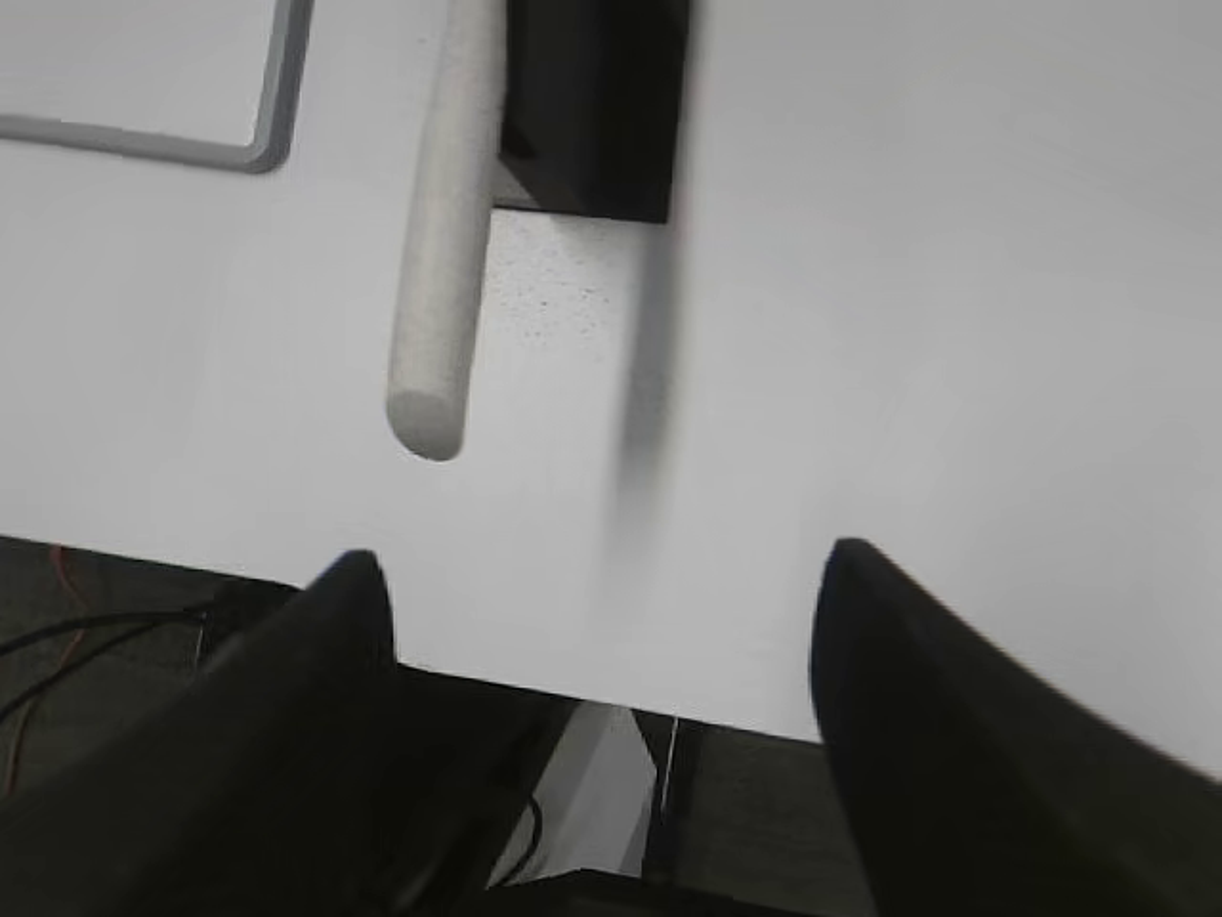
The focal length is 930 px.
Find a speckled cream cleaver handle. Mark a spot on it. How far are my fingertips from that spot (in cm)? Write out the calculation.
Where the fingertips would meet: pixel (605, 619), depth ≈ 12.1 cm
Speckled cream cleaver handle: pixel (461, 142), depth ≈ 22.3 cm
Forward = object depth - fingertip depth = 22.3 - 12.1 = 10.2 cm
Right of the fingertips ≈ -3.5 cm
Down from the fingertips ≈ -9.2 cm
Distance = sqrt(forward^2 + right^2 + down^2) = sqrt(10.2^2 + (-3.5)^2 + (-9.2)^2) = 14.2 cm
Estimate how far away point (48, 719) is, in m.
1.30
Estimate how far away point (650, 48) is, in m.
0.36
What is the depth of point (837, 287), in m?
0.35
